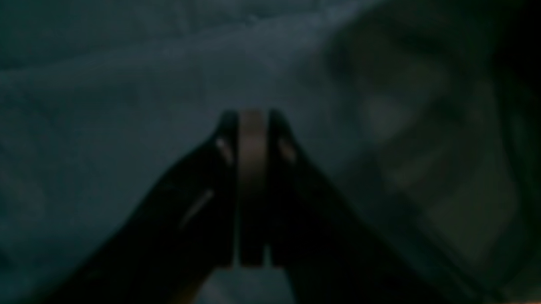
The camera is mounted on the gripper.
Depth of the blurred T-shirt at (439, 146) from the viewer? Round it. 7in
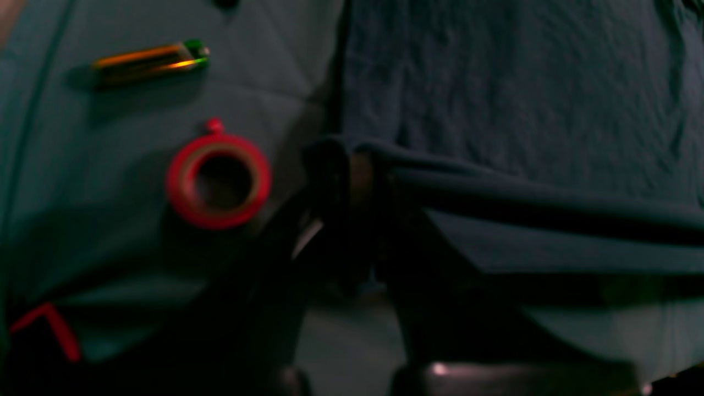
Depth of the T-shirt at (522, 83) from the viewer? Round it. 8in
